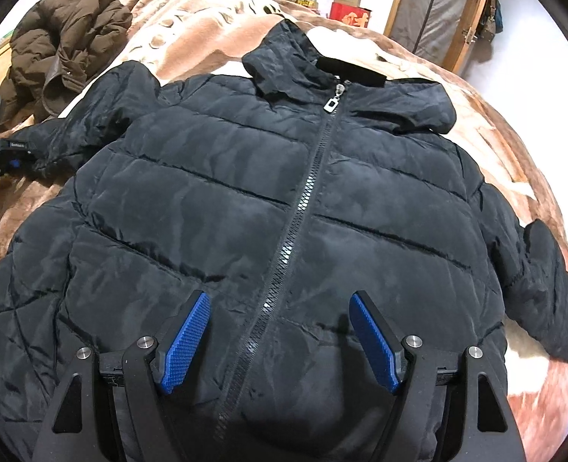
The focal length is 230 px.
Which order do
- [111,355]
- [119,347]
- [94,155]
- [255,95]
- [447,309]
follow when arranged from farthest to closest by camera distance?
[255,95], [94,155], [447,309], [119,347], [111,355]

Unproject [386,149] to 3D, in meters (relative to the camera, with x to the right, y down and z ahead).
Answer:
(0.108, -0.086, 0.217)

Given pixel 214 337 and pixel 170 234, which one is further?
pixel 170 234

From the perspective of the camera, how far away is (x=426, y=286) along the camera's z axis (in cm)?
14.4

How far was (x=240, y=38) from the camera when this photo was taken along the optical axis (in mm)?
401

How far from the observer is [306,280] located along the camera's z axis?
0.146 m

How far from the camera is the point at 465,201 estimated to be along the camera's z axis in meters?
0.192

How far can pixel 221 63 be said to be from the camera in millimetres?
378

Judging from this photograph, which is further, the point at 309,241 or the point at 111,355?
the point at 309,241

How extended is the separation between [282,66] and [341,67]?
0.077m

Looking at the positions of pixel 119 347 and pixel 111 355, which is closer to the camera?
pixel 111 355

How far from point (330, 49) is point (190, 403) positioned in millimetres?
656

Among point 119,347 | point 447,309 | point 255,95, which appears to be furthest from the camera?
point 255,95

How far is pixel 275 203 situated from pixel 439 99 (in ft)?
0.943

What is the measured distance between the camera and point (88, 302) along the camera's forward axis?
11.0cm

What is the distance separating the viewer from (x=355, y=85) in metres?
0.240

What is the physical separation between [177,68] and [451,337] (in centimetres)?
57.6

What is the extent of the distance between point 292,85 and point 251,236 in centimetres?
20.7

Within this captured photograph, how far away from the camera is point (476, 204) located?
19.2cm

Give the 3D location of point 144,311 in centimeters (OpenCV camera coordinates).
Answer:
(-8.5, 4.9, 11.8)

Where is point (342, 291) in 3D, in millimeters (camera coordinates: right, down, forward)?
(37, 38, 141)

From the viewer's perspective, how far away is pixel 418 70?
46.3 centimetres

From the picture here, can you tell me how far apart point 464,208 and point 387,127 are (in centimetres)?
12.6
